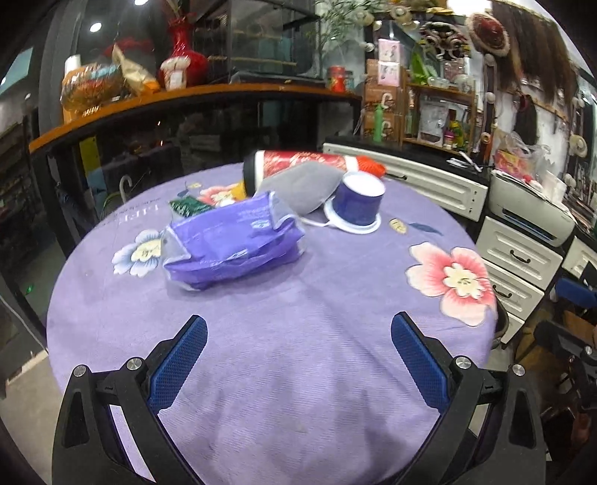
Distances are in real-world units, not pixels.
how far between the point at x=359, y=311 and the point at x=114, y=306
approx. 27.7 cm
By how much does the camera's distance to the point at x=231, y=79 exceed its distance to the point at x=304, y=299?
approx. 44.2 cm
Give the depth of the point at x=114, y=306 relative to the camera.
approx. 20.0 cm
